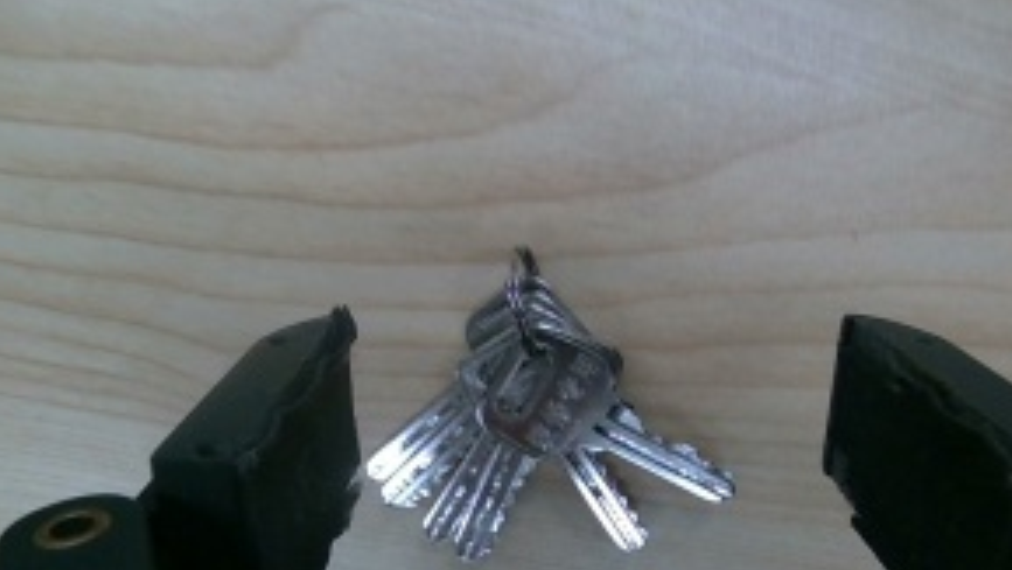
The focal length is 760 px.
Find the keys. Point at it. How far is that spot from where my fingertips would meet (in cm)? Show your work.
Where the fingertips would meet: at (591, 369), depth ≈ 11.2 cm
Keys: at (544, 414), depth ≈ 14.2 cm
Ahead = object depth - fingertip depth = 14.2 - 11.2 = 3.0 cm
Right of the fingertips ≈ -0.6 cm
Down from the fingertips ≈ 1.0 cm
Distance = √(ahead² + right² + down²) = √(3.0² + (-0.6)² + 1.0²) = 3.2 cm
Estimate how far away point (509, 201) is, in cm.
14.2
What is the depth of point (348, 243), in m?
0.143
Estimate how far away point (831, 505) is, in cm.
15.3
